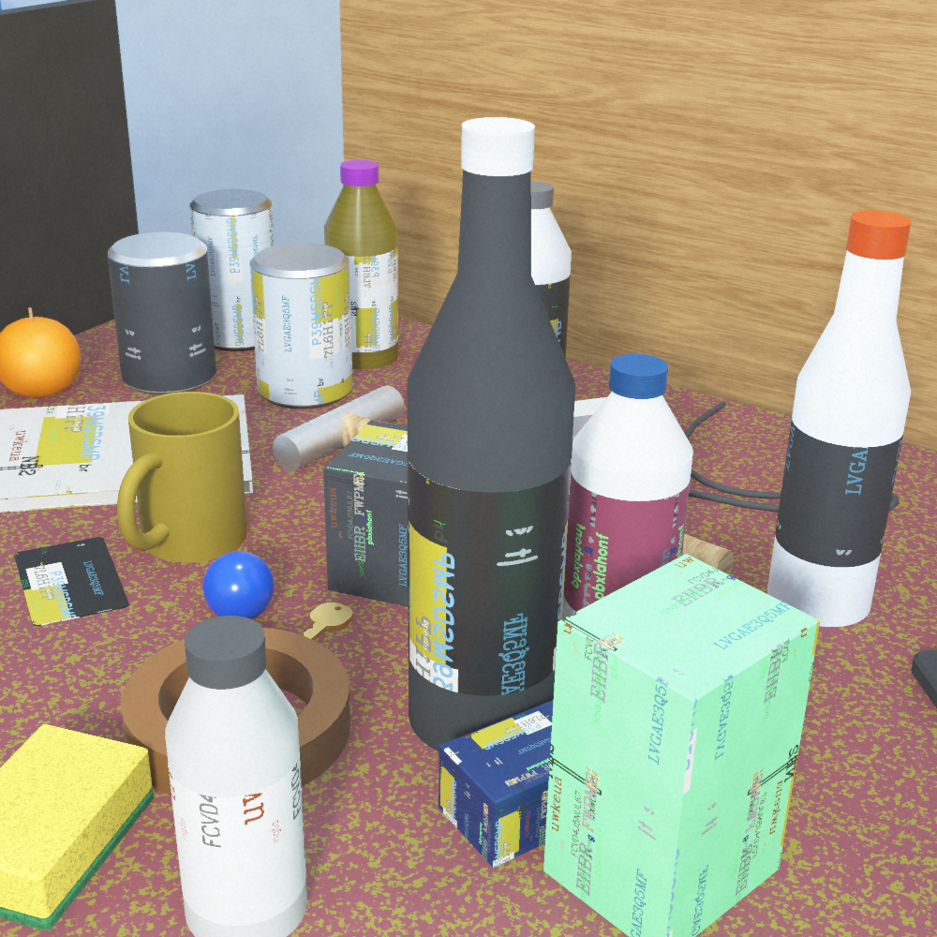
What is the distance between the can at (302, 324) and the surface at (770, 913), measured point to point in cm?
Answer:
56.3
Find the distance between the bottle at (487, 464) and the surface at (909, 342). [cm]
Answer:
70.2
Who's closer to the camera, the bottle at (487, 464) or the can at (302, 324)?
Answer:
bottle
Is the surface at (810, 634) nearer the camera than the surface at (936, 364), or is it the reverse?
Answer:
surface at (810, 634)
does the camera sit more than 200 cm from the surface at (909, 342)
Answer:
No
